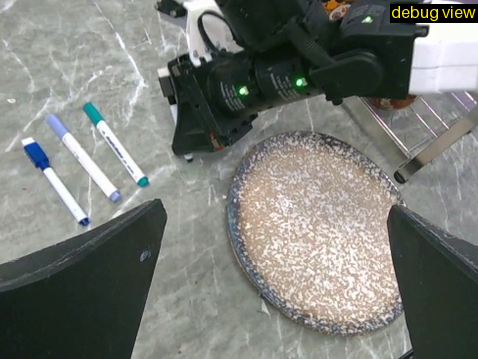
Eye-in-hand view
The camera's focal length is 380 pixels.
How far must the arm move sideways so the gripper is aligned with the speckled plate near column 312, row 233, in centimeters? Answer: Looks like 3.0 cm right.
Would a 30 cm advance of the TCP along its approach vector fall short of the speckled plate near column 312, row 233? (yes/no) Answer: no
